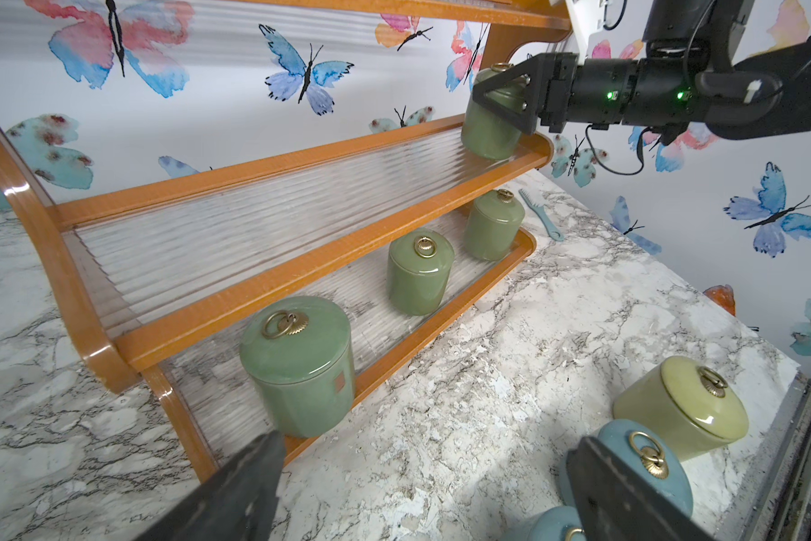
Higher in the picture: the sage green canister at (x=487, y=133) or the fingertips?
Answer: the sage green canister at (x=487, y=133)
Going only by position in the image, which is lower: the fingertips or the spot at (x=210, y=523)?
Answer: the spot at (x=210, y=523)
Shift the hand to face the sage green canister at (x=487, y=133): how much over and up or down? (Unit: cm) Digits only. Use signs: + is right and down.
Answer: 7.5, -6.4
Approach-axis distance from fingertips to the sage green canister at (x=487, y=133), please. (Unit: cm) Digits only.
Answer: 32.3
